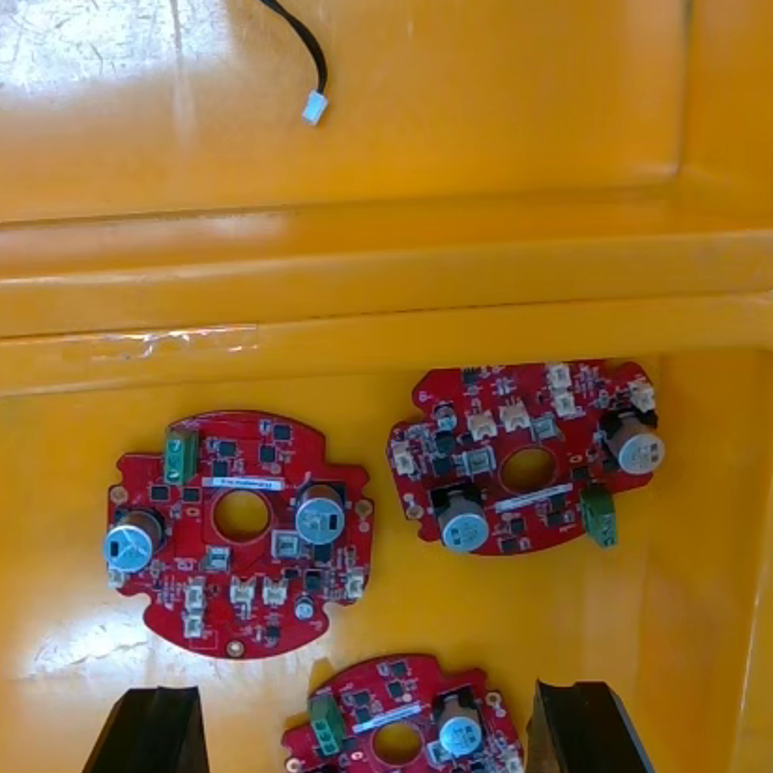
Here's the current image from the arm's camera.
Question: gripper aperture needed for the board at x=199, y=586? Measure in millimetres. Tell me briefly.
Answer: To fit around the board at x=199, y=586, the fingers should spread 88 millimetres.

